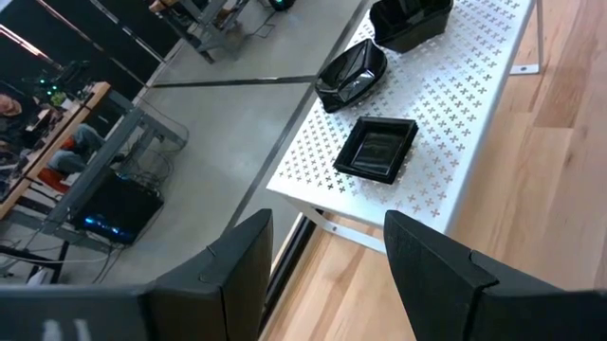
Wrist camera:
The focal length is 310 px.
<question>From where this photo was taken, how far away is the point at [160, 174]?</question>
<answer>292.7 cm</answer>
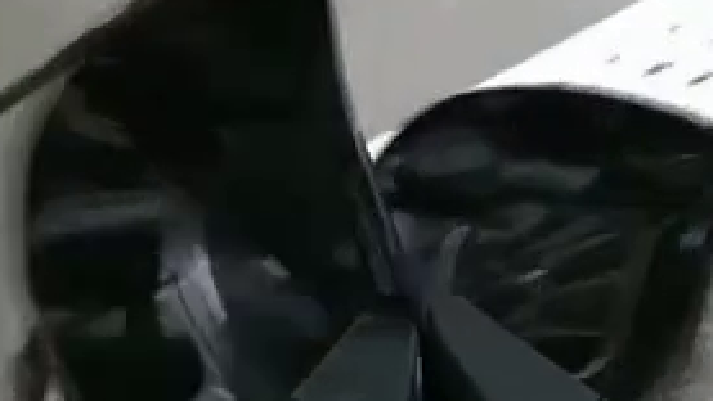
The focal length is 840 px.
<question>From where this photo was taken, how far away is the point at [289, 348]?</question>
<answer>12.9 cm</answer>
